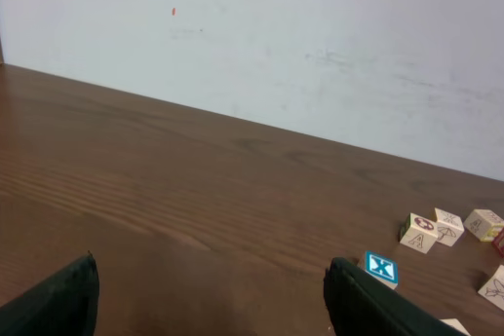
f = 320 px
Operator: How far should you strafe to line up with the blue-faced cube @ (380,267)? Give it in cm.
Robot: 16.0 centimeters to the right
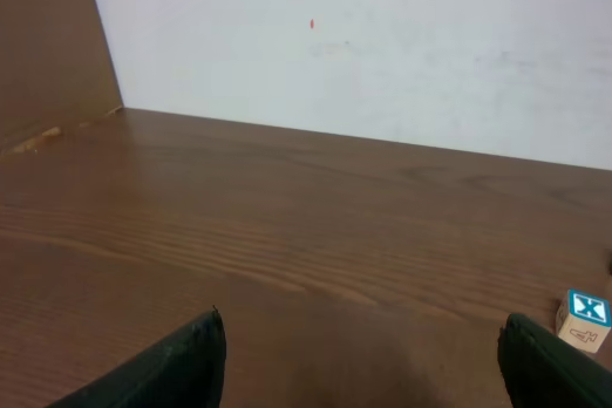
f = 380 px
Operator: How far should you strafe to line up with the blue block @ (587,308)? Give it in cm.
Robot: 17.2 centimeters to the right
